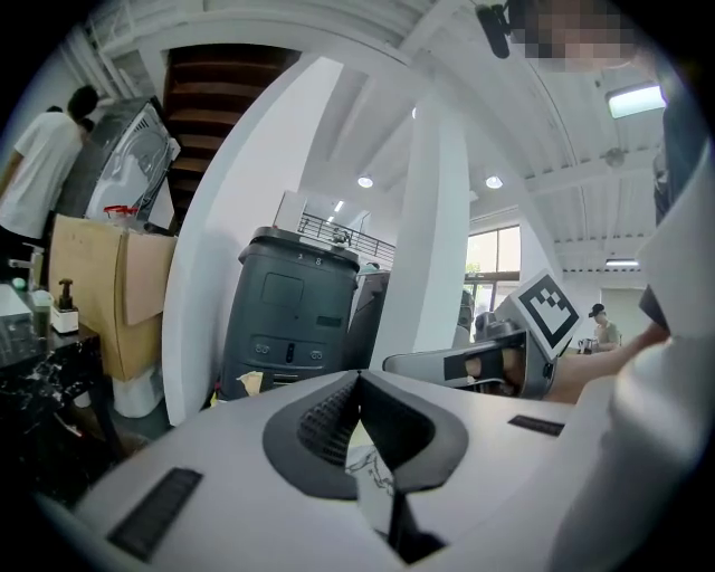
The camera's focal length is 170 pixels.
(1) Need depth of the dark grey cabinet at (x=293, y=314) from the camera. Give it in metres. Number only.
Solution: 0.661
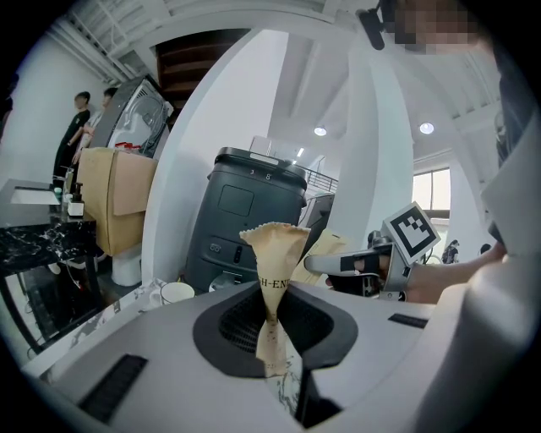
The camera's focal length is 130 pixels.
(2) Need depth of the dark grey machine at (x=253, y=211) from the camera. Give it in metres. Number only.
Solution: 0.596
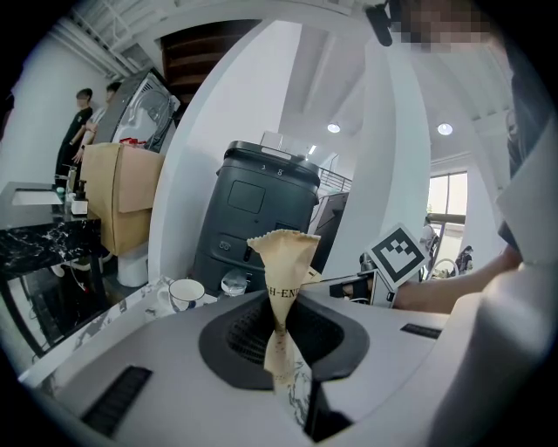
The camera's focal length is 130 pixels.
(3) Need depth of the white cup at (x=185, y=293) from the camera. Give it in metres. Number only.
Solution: 0.216
